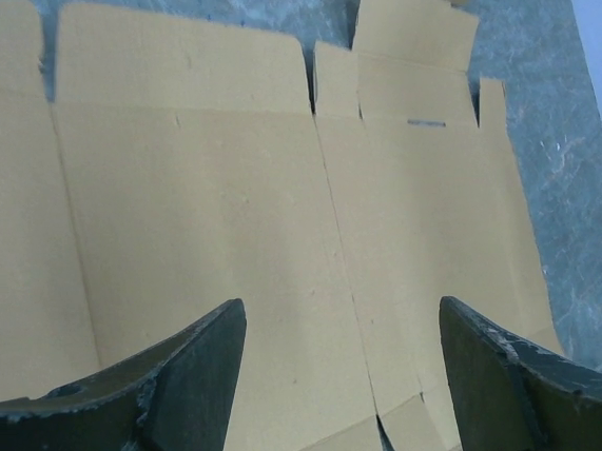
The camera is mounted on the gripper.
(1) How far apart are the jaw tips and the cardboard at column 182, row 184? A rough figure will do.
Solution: approx. 0.18 m
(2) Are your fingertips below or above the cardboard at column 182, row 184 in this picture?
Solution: below
